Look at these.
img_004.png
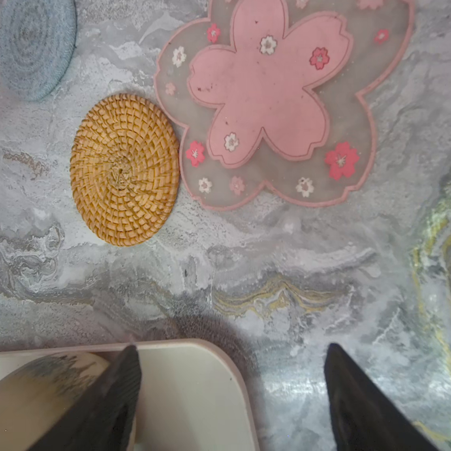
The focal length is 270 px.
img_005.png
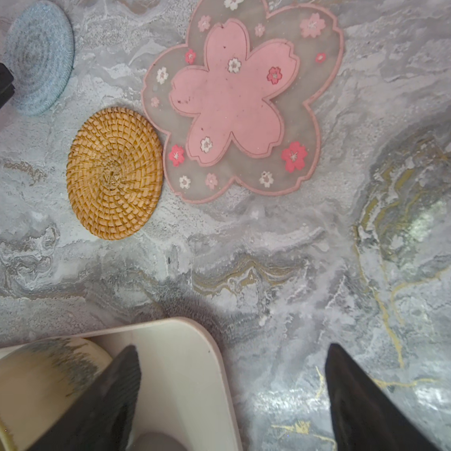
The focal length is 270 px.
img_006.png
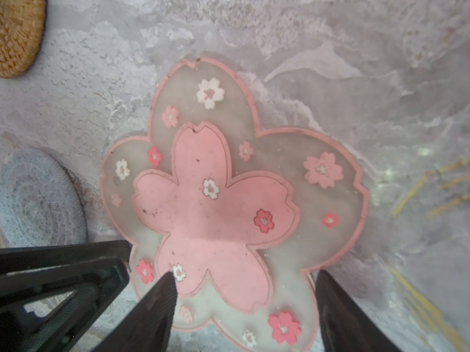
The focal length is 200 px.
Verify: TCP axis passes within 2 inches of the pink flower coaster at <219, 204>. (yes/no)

Yes

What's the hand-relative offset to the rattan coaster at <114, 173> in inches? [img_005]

3.8 inches left, 0.4 inches up and 6.2 inches forward

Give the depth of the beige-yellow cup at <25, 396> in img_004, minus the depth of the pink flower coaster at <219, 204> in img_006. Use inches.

1.7 inches

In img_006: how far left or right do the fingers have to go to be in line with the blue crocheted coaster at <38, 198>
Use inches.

6.2 inches left

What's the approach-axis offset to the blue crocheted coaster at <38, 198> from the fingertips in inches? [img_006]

2.8 inches

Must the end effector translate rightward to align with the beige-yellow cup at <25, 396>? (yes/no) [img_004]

No

